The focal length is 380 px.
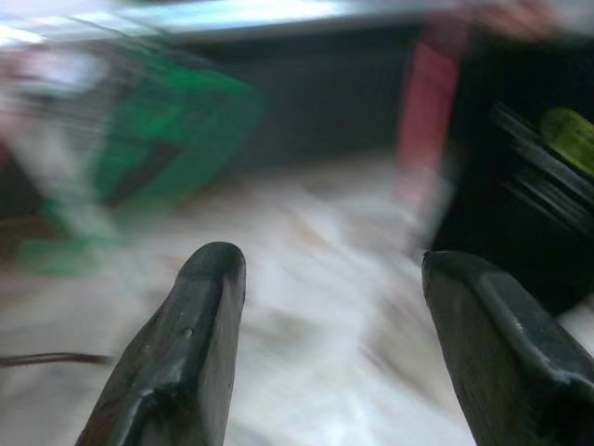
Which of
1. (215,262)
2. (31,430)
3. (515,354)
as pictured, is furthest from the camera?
(31,430)

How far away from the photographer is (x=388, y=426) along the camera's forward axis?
2.801ft

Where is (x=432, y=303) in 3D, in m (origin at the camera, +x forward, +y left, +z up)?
(0.096, -0.034, -0.020)

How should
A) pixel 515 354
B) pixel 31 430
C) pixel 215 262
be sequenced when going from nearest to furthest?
pixel 515 354, pixel 215 262, pixel 31 430

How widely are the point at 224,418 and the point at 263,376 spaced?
931mm

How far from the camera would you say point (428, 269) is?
98 millimetres

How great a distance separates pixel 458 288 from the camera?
78 millimetres

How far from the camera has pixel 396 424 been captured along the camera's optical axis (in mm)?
858

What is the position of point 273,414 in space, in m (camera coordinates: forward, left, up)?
(0.874, 0.060, -0.442)

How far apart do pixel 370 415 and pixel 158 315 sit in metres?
0.93

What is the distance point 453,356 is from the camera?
83 mm

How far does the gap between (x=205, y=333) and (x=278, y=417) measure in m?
0.92

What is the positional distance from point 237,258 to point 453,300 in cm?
4.9

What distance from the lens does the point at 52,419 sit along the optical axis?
0.84 meters

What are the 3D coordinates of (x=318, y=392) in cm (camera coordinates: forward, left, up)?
(90.9, -4.8, -40.5)

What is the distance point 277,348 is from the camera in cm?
99.3

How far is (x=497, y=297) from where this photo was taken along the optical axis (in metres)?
0.07

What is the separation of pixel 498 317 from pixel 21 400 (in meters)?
1.13

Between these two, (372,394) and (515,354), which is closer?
(515,354)

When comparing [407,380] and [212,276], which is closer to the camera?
[212,276]

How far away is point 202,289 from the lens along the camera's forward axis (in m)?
0.07

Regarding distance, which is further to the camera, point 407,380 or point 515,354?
point 407,380

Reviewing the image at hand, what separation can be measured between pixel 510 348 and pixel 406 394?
955mm
